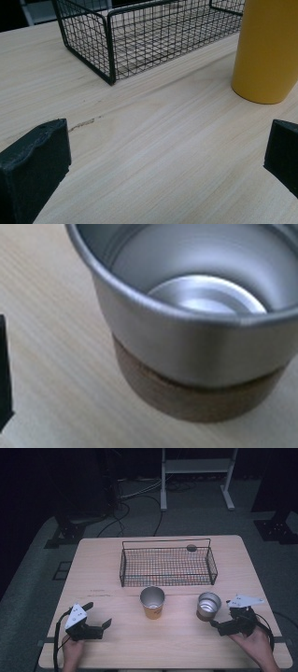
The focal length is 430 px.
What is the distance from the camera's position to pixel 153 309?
0.282 feet

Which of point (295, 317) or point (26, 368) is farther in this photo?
point (26, 368)

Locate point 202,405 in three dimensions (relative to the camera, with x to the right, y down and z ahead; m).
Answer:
(0.018, 0.023, 0.142)

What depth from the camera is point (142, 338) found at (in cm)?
11.0

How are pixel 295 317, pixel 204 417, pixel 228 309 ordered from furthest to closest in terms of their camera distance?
pixel 228 309 > pixel 204 417 > pixel 295 317

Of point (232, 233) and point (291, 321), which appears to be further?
point (232, 233)

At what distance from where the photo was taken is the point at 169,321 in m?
0.089

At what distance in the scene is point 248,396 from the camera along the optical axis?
5.50 inches

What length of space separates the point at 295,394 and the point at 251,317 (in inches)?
3.54

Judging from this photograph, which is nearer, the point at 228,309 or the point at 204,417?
the point at 204,417

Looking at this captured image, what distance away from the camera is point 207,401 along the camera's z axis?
0.454ft

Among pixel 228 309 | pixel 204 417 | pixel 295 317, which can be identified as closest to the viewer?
pixel 295 317

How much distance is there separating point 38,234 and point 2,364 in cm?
13.0

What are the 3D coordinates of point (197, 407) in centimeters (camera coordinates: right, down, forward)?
(1.6, 2.4, 14.5)

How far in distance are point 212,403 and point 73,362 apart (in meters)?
0.061

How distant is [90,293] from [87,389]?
44 mm

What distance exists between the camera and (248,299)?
0.173 m

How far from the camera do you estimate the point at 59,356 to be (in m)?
0.174

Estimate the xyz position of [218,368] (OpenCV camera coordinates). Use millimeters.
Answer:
(18, 8, 111)

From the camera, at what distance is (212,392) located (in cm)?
13.1

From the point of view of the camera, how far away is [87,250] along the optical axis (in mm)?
91

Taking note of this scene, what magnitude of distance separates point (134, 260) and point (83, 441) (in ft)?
0.225

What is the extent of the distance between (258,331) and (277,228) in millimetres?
71
